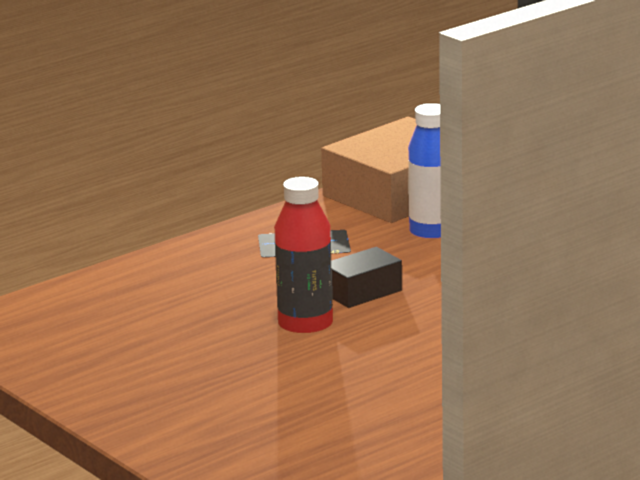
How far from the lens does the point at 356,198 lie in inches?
93.34

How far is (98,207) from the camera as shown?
4.534 m

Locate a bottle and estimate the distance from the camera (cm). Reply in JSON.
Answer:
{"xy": [303, 260], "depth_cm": 209.5}

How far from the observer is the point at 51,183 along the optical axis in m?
4.651

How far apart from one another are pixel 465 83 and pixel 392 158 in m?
0.922

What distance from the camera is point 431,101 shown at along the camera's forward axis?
500.9cm

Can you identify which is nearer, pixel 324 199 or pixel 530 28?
pixel 530 28

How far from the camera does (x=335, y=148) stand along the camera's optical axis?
2.385 meters

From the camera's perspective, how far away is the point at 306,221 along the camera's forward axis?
2.086 metres

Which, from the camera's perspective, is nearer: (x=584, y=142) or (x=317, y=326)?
(x=584, y=142)

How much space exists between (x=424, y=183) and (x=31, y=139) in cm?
267.9

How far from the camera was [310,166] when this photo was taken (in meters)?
4.695

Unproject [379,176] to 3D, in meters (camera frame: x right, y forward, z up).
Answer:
(0.058, 2.334, 0.062)

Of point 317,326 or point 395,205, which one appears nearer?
point 317,326

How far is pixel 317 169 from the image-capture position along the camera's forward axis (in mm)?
4679

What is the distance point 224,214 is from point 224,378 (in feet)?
8.030

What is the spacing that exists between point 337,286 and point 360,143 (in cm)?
26.4

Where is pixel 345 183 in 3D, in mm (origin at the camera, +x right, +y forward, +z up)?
(25, 2377, 56)
